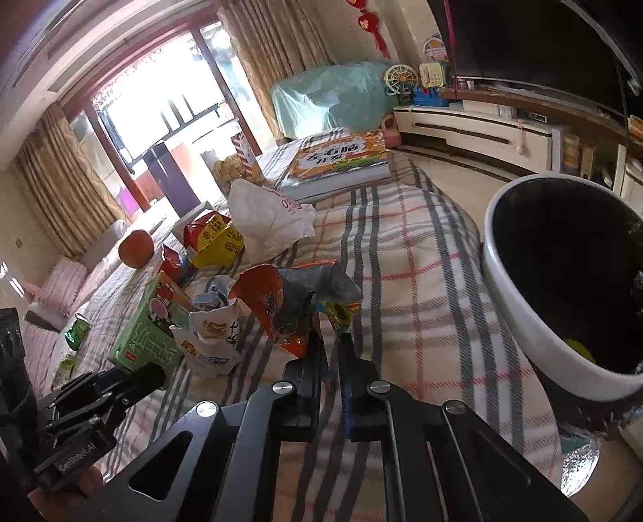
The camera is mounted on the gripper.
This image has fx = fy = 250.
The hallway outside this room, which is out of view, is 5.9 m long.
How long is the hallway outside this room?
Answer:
The hallway outside this room is 5.9 m long.
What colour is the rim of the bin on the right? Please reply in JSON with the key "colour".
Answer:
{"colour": "white"}
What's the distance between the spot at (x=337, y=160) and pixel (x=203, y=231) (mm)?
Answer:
roughly 204mm
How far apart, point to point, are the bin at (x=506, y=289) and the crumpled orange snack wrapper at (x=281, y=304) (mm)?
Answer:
roughly 117mm
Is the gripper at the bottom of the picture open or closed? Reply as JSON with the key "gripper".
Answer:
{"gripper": "open"}
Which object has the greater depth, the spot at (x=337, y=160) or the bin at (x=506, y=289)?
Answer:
the spot at (x=337, y=160)
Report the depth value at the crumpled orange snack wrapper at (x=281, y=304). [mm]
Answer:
roughly 107mm
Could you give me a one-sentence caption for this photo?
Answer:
A black gripper reaches towards crumpled snack wrappers on a plaid cloth in a bright living space.
